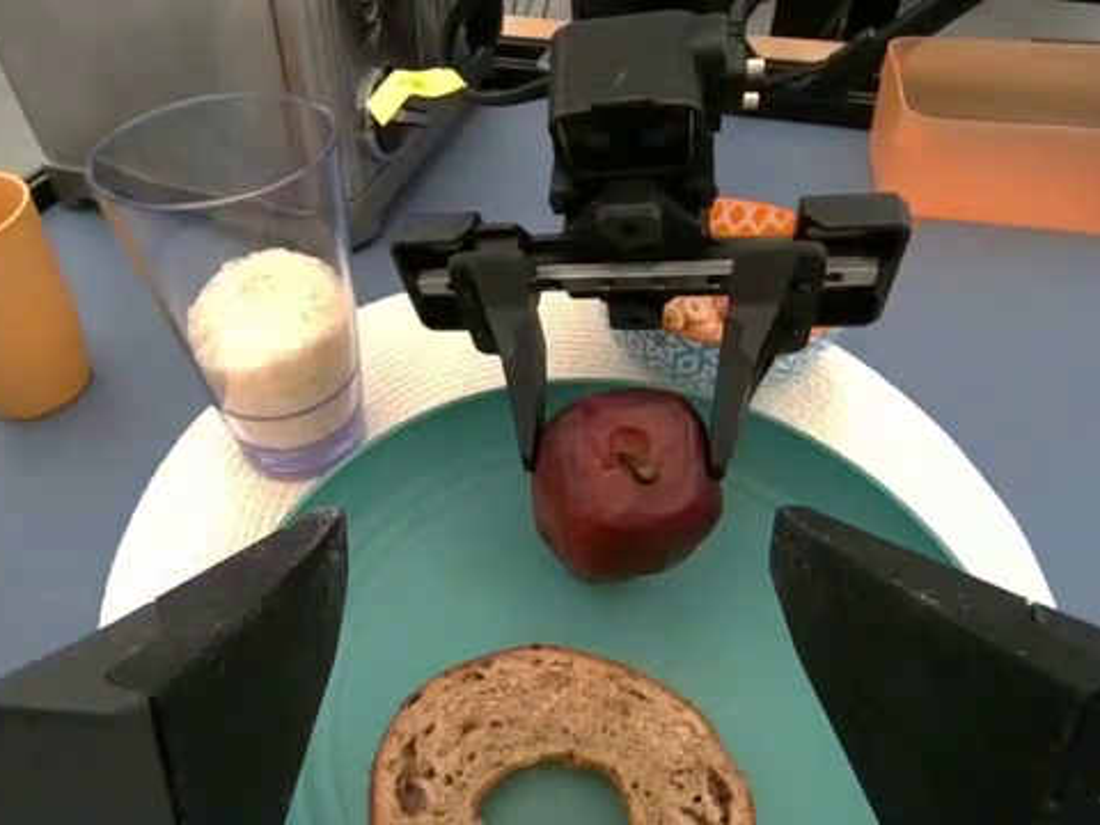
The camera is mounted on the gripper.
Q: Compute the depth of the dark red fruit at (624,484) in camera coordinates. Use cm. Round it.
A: about 24 cm
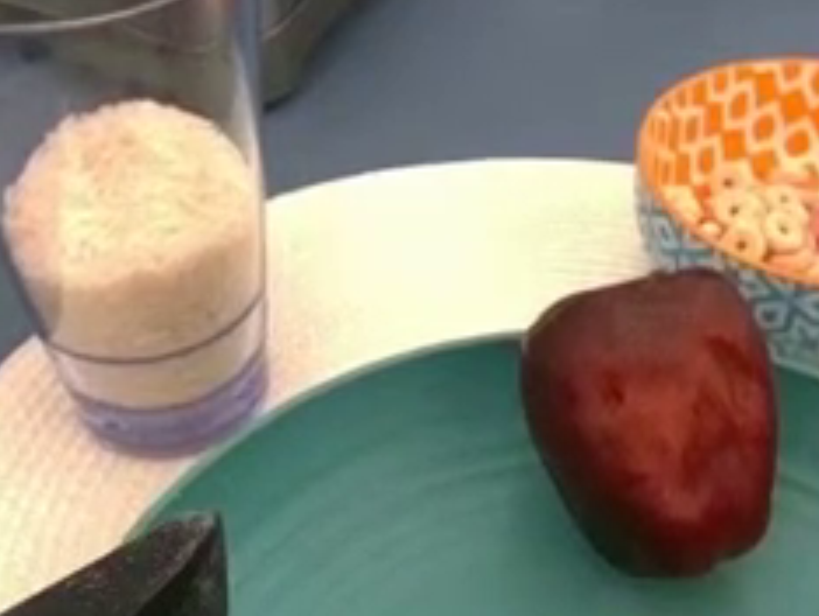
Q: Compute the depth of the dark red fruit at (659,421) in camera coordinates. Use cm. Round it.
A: about 26 cm
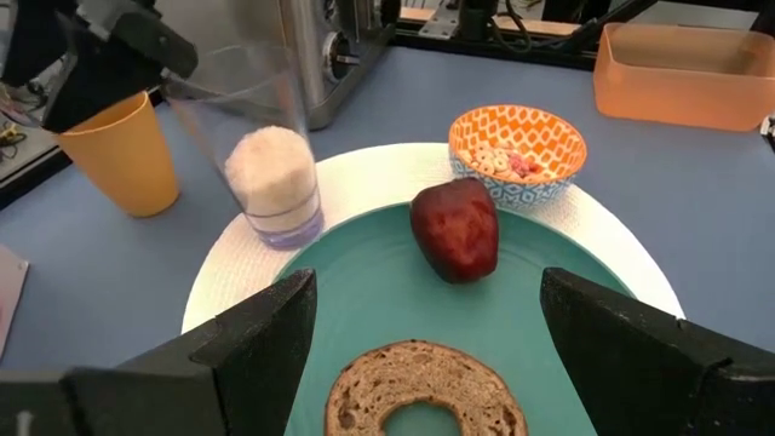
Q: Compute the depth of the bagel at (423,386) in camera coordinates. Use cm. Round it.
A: about 23 cm
